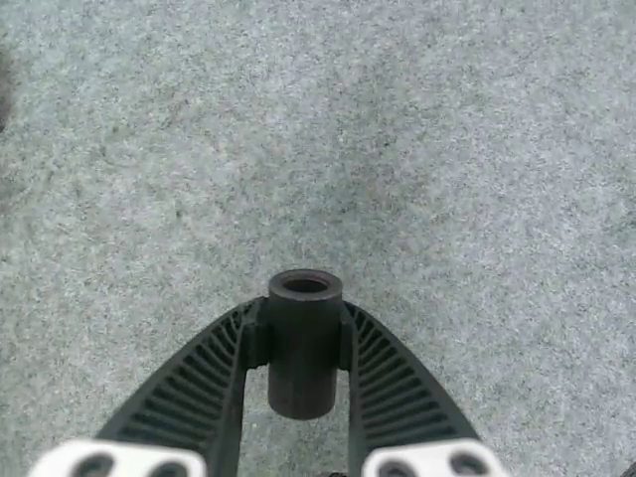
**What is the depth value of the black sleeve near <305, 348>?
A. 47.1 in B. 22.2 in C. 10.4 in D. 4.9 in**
D. 4.9 in

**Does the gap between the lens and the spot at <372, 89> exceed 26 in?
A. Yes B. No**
B. No

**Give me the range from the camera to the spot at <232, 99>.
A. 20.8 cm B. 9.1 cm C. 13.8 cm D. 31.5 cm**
D. 31.5 cm

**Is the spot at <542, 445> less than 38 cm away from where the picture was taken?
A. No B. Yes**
B. Yes

